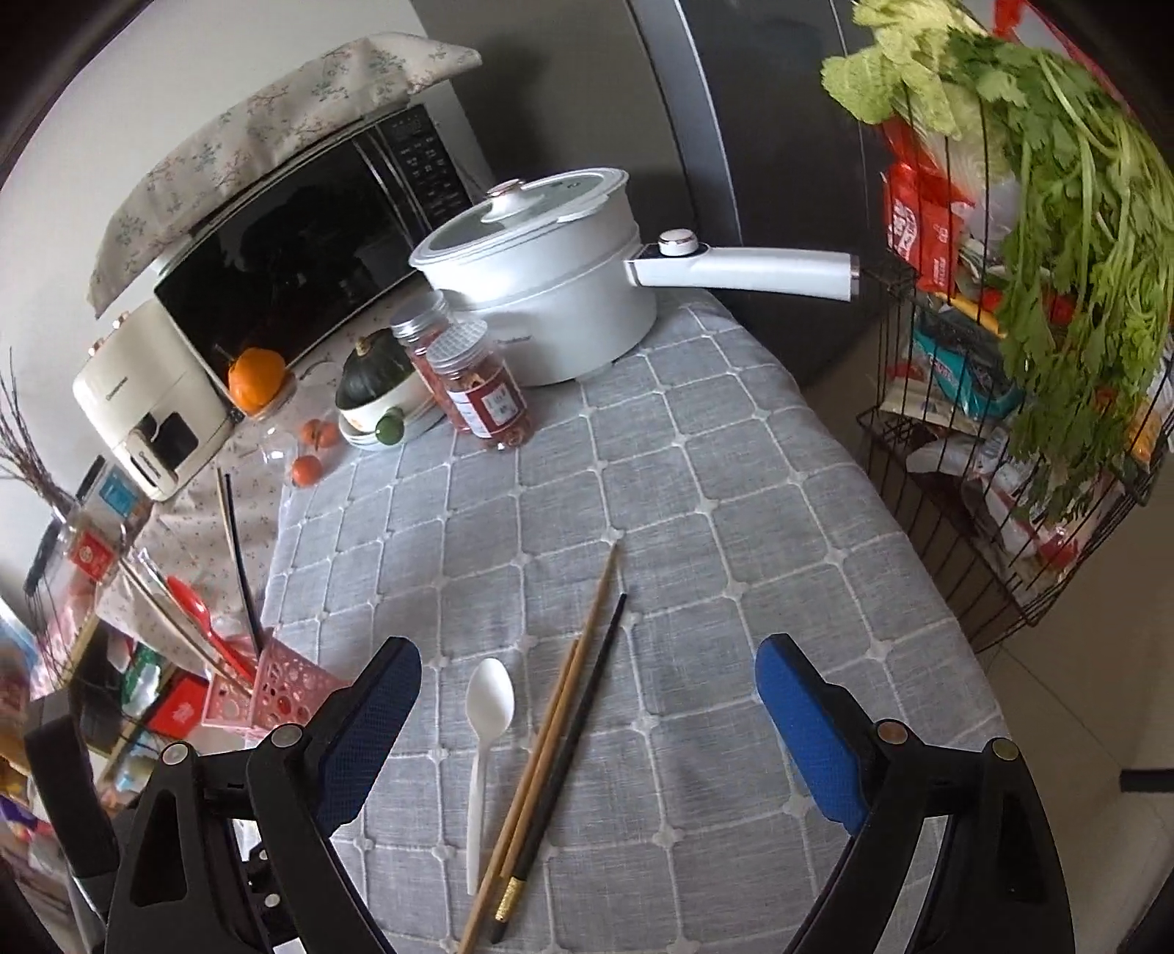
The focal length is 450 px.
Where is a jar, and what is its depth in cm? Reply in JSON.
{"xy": [467, 362], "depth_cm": 33.5}
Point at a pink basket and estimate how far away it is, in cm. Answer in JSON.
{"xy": [291, 687], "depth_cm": 25.0}
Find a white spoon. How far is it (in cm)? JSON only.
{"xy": [491, 690], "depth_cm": 27.3}
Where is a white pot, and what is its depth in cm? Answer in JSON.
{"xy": [552, 263], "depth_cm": 33.3}
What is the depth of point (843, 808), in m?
0.062
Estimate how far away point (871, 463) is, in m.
0.447
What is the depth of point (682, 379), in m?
0.398
